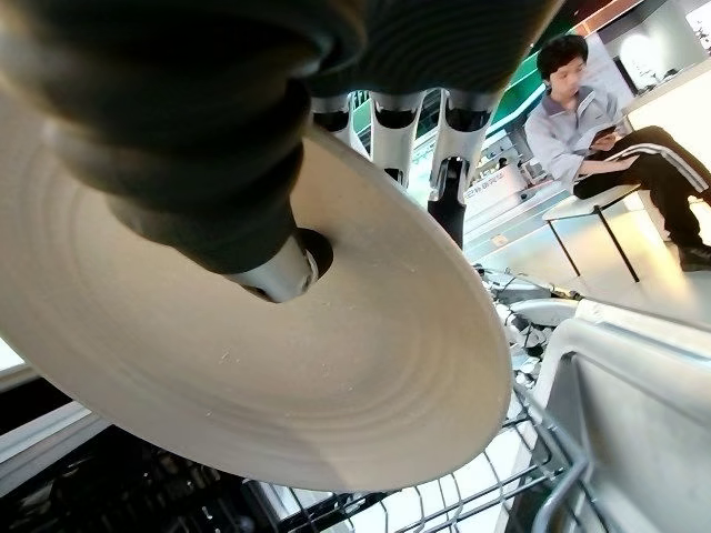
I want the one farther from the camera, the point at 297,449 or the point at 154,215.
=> point at 297,449
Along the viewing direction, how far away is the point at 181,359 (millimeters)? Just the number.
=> 188
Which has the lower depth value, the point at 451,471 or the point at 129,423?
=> point at 451,471
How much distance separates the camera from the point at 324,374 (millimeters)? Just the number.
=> 173
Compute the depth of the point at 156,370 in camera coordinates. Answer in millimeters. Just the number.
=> 191
